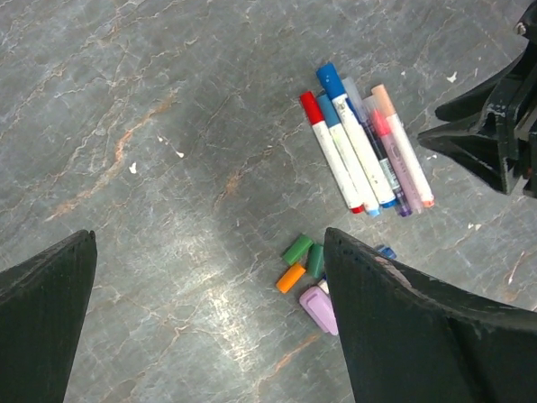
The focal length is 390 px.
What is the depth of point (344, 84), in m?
0.36
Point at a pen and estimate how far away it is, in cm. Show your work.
Pixel: (354, 204)
Opposite edges: (304, 94), (358, 212)
Span in the image = √((358 - 304)² + (212 - 94)²) = 130 px
Real span ≈ 12.1 cm
Depth = focal length × real span / span in the image = 390 × 12.1 / 130 = 36.3 cm
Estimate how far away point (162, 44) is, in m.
0.37
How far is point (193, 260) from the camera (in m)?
0.38
